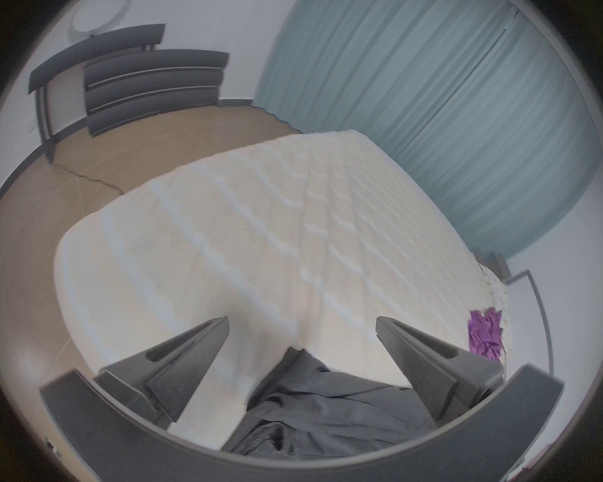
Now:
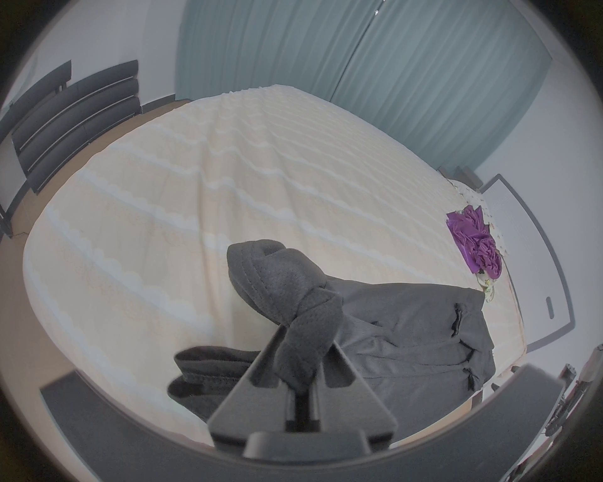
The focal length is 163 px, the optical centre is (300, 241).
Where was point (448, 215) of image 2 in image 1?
[471, 313]
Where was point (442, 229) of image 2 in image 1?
[462, 329]
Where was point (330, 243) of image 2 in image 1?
[380, 347]
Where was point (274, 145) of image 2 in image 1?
[355, 226]
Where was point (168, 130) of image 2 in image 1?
[262, 172]
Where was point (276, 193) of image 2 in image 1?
[353, 292]
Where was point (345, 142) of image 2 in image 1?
[407, 225]
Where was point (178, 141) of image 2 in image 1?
[273, 195]
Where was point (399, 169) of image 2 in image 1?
[444, 259]
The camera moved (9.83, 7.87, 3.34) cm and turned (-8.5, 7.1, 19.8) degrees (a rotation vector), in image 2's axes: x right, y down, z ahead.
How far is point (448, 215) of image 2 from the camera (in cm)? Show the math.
Match in image 1: (471, 313)
Lens distortion: too large to triangulate
Depth: about 50.0 cm
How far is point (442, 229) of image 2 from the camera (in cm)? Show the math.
Match in image 1: (462, 329)
Lens distortion: too large to triangulate
Depth: about 39.5 cm
